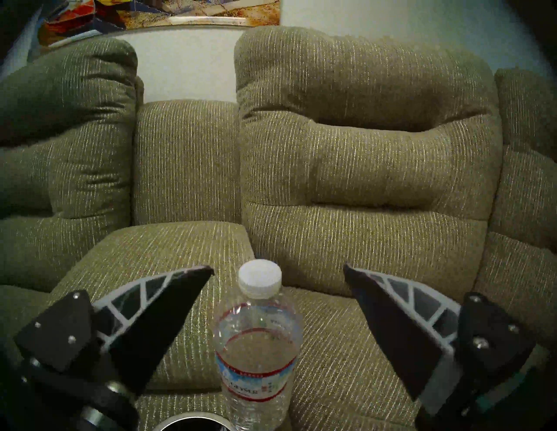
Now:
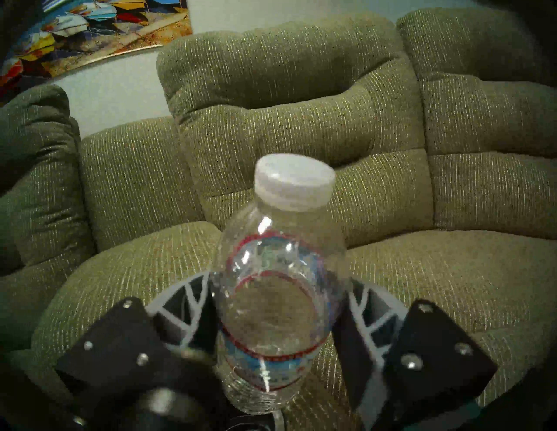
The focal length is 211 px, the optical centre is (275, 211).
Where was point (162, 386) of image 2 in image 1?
on the gripper
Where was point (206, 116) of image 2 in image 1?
[271, 119]
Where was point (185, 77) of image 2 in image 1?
[260, 72]
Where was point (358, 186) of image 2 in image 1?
[406, 241]
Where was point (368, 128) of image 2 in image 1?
[438, 183]
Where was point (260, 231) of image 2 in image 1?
moved
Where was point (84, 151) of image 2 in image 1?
[143, 118]
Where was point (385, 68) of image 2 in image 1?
[475, 121]
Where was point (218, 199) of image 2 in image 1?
[259, 208]
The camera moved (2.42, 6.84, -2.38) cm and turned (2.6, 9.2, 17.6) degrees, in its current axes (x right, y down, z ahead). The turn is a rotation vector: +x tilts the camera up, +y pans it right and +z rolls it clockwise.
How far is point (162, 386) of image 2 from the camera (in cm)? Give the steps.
In image 1: it moves with the camera, so can't triangulate
Estimated depth ≈ 4.4 cm
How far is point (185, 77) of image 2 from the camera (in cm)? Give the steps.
In image 1: (260, 72)
Lens distortion: too large to triangulate
Estimated depth ≈ 50.1 cm
